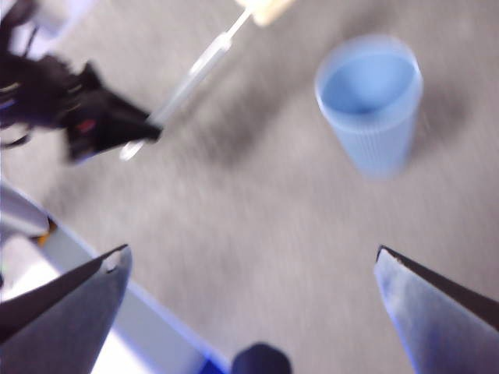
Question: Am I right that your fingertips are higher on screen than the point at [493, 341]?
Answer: yes

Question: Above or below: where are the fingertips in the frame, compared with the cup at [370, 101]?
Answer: below

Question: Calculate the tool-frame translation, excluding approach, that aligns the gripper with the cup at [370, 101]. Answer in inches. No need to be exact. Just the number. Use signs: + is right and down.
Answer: 4, -1

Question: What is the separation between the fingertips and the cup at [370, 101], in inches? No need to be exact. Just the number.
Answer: 10

